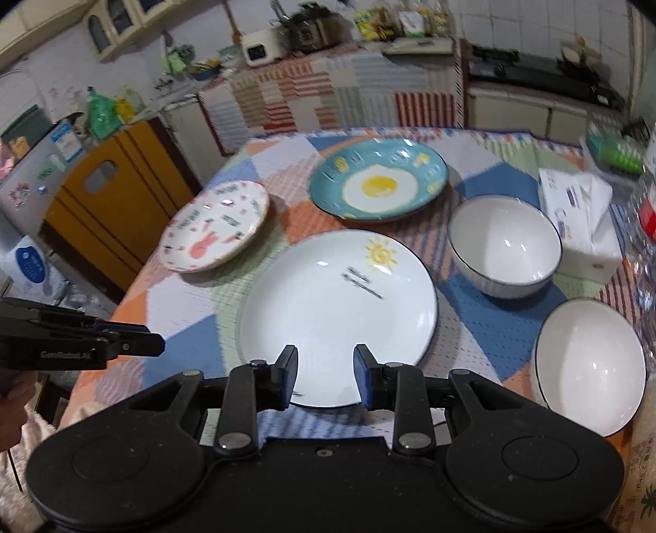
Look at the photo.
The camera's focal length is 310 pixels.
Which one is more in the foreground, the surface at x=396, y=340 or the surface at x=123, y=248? The surface at x=396, y=340
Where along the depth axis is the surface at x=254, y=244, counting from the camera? 436 mm
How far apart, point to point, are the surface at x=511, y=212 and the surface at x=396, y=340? 188 mm
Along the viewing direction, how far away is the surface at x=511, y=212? 282 mm
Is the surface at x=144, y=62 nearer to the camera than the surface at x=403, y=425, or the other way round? The surface at x=403, y=425
